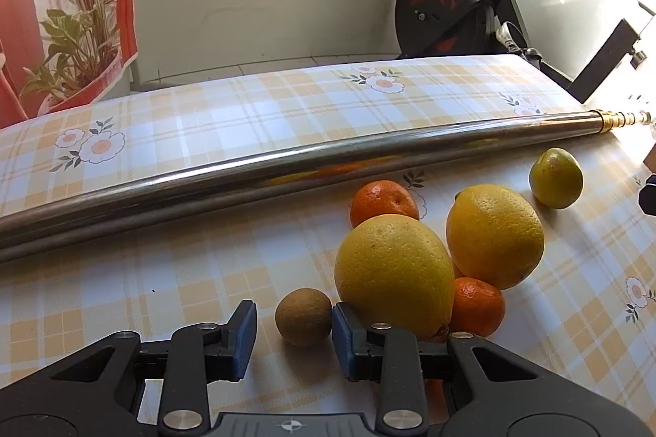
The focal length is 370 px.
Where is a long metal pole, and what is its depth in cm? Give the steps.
Location: (220, 179)
Edges: (244, 157), (254, 201)
Size in pixels = sqrt((254 - 244)^2 + (201 - 157)^2) = 45 px
Physical size: about 2.7 cm
Depth = focal length * physical size / size in pixels = 370 * 2.7 / 45 = 22.2 cm
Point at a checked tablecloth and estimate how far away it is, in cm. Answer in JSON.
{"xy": [50, 284], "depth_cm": 18.1}
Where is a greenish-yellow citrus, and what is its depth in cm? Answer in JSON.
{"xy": [555, 178], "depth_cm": 22.7}
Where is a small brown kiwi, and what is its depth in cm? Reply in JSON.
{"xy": [303, 316], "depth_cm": 15.8}
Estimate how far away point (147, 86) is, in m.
1.130
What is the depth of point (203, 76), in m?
1.233
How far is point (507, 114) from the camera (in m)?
0.336
